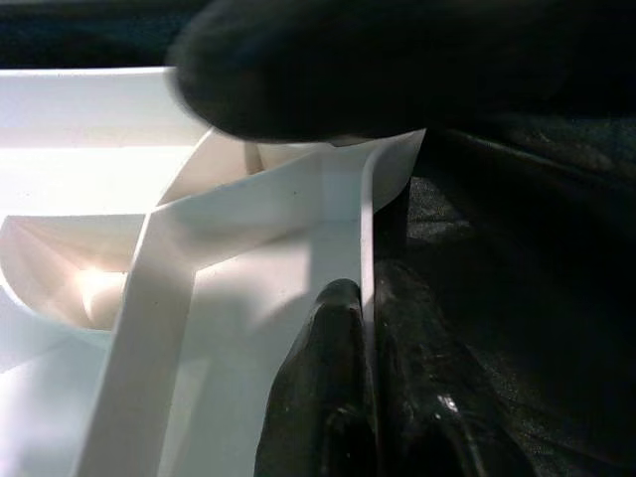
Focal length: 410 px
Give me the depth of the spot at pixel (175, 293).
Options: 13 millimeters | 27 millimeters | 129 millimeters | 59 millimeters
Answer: 129 millimeters
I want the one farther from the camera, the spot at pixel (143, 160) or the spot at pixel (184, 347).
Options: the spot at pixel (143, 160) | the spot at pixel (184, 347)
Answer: the spot at pixel (143, 160)
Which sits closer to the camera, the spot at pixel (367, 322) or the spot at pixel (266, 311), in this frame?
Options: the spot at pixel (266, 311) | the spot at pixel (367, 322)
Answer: the spot at pixel (367, 322)
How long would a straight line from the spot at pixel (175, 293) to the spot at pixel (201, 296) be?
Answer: 9 millimeters
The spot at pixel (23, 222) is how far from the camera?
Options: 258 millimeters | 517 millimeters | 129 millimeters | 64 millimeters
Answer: 129 millimeters
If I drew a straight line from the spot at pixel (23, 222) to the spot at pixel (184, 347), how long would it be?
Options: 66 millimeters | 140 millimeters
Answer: 66 millimeters
